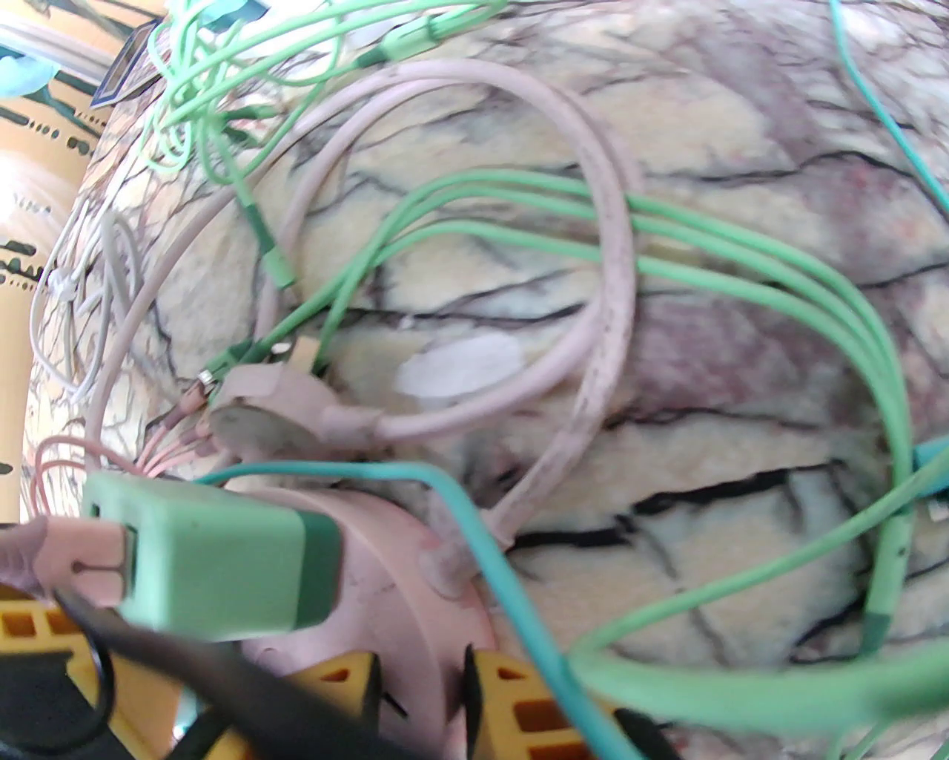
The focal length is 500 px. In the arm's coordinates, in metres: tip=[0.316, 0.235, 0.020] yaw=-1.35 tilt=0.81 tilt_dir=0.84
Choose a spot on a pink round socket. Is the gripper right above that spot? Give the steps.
Pink round socket: at (390, 613)
Going straight down, the gripper lands at: (456, 622)
Gap right in the image ≈ -0.012 m
Gap up in the image ≈ 0.003 m
Image right, in the arm's axes = (cos(yaw), sin(yaw)) = (cos(-1.35), sin(-1.35)) = (0.219, -0.976)
Image up, in the arm's axes = (-sin(yaw), cos(yaw)) = (0.976, 0.219)
Move = gap right × image right + gap up × image up = -0.012 × (0.219, -0.976) + 0.003 × (0.976, 0.219) = (0.000, 0.012) m
Goal = tip + move = (0.316, 0.235) + (0.000, 0.012) = (0.316, 0.247) m
Distance to move = √(0.000² + 0.012²) = 0.012 m
Lined up (within 0.02 m)? 0.012 < 0.02, so yes
